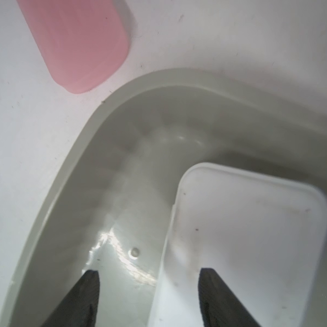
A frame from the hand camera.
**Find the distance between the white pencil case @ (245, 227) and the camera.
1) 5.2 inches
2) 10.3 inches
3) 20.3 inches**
1

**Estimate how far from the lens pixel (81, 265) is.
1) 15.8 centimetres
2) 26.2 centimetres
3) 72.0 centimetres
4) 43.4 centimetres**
1

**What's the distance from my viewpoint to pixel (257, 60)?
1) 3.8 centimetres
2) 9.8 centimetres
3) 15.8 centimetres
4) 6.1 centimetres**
3

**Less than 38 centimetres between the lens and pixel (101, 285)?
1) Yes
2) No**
1

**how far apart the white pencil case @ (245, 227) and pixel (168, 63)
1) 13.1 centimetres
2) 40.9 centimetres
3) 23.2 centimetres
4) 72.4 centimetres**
1

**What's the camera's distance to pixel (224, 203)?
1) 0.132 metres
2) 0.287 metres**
1

